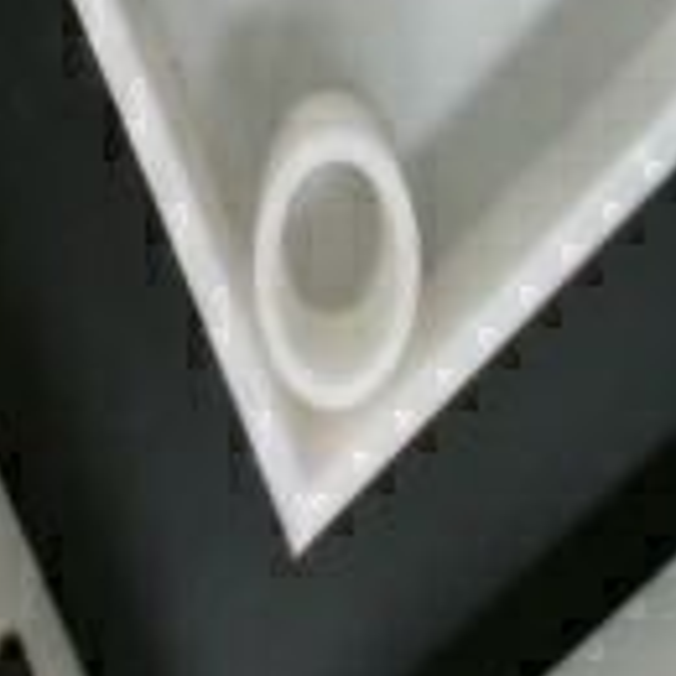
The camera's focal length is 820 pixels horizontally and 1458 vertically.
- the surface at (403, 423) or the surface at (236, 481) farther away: the surface at (236, 481)
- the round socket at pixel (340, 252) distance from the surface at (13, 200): 7.3 centimeters
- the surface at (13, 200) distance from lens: 18.1 centimeters
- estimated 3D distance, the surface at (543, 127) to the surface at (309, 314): 5.8 centimeters
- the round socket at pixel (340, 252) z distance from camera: 18.7 centimeters
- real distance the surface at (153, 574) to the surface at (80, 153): 6.0 centimeters
